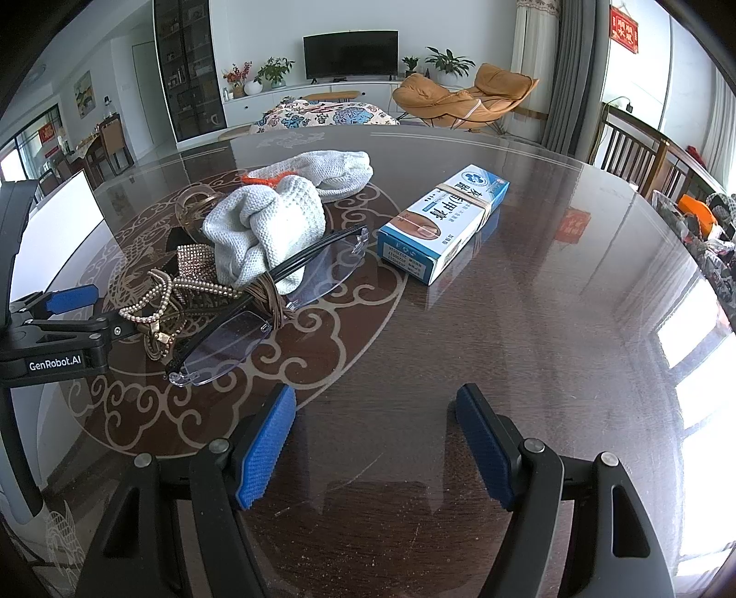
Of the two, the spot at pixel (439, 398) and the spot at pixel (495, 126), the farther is the spot at pixel (495, 126).
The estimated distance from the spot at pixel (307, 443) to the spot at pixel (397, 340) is 67 millimetres.
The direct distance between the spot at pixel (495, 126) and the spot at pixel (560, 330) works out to 2516 millimetres.
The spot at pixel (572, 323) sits 147 millimetres from the camera.
